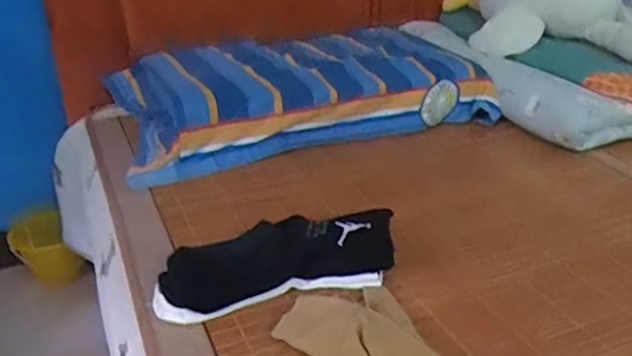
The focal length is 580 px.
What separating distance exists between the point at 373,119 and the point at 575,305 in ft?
1.622

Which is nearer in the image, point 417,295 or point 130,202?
point 417,295

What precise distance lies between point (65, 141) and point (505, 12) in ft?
3.063

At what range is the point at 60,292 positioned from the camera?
1396 millimetres

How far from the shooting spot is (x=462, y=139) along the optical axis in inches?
40.09

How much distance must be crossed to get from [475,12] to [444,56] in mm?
323

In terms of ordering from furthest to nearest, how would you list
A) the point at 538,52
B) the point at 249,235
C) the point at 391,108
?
the point at 538,52, the point at 391,108, the point at 249,235

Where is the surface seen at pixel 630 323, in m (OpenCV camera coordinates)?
(0.316, 0.145, 0.582)

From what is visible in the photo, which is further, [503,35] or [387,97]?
[503,35]

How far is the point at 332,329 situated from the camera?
1.730ft

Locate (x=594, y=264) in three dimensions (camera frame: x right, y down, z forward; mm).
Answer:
(321, 100, 667)

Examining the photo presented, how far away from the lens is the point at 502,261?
669 mm

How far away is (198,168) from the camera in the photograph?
892 millimetres

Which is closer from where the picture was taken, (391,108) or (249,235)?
(249,235)

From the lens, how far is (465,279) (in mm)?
636

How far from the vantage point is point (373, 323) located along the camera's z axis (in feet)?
1.742

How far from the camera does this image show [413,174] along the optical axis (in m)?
0.865

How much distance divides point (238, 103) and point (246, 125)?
0.160 feet

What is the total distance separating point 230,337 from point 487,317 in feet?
0.857

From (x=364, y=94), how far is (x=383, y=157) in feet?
0.421

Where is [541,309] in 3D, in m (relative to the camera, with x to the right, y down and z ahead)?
(0.234, 0.136, 0.602)

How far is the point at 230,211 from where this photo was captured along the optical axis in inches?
31.14

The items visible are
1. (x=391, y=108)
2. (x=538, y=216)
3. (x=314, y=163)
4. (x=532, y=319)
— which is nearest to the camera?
(x=532, y=319)
